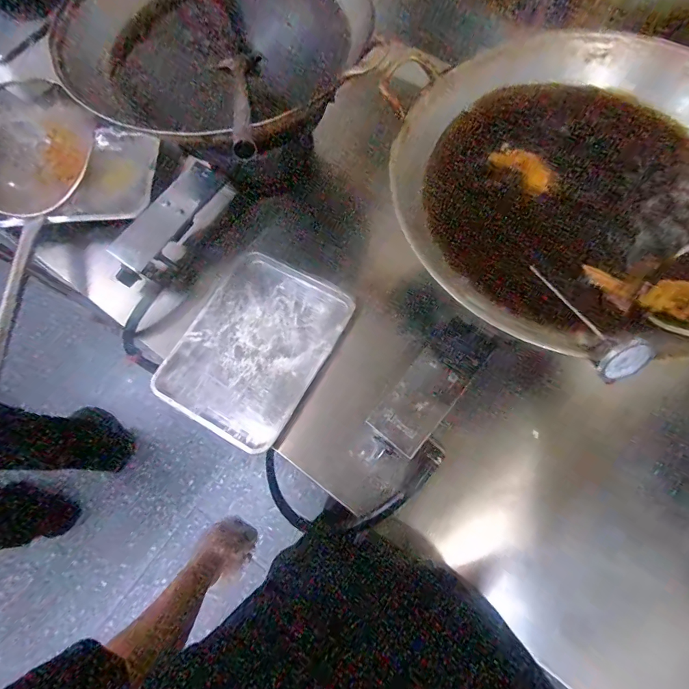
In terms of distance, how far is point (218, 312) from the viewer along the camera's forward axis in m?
0.710

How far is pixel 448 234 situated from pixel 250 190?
0.466 meters

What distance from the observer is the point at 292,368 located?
2.196 feet

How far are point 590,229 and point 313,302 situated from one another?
43.3 centimetres

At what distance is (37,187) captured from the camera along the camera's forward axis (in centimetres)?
88.0

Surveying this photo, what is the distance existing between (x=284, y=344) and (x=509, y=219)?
1.310 feet

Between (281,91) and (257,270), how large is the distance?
16.40 inches

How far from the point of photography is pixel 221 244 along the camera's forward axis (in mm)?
818

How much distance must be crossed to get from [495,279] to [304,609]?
48.8cm

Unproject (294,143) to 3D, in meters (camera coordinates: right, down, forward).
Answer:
(-0.101, -0.407, 0.803)

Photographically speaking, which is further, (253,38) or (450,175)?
(253,38)

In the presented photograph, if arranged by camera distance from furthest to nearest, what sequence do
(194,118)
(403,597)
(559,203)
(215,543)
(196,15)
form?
1. (194,118)
2. (196,15)
3. (215,543)
4. (559,203)
5. (403,597)

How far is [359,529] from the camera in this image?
56.2 cm

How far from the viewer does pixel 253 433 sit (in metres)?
0.637

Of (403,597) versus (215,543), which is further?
(215,543)

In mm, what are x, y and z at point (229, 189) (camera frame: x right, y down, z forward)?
(-231, -311, 793)

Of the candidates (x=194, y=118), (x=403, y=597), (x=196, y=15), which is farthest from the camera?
(x=194, y=118)

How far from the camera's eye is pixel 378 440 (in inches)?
23.71

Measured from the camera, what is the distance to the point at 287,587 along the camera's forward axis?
515 millimetres

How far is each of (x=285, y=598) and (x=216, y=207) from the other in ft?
2.273

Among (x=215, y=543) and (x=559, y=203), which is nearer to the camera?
(x=559, y=203)

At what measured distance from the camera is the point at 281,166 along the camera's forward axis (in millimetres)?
814

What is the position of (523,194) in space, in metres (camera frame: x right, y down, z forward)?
(0.249, -0.210, 0.551)
